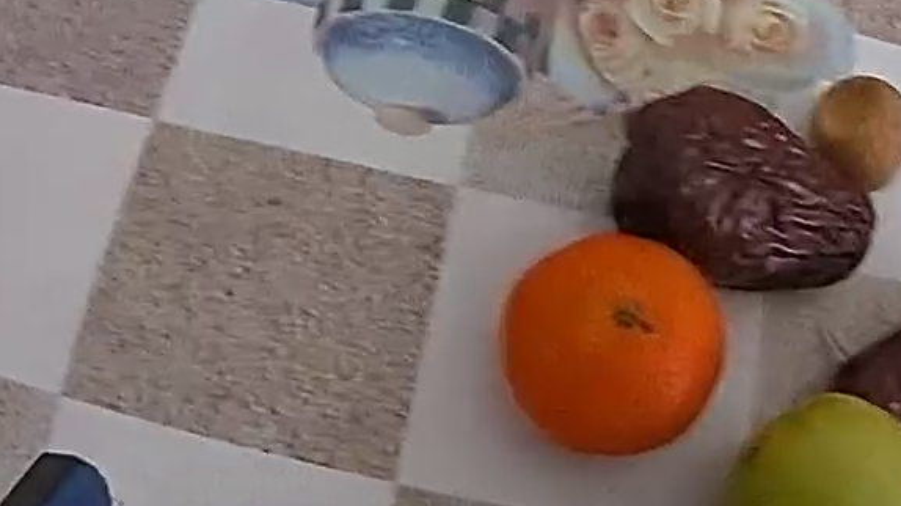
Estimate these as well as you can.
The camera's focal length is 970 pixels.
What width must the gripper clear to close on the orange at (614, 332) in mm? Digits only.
37
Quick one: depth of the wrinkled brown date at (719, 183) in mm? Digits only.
170
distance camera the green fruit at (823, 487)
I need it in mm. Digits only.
145
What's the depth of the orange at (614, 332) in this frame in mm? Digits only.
154
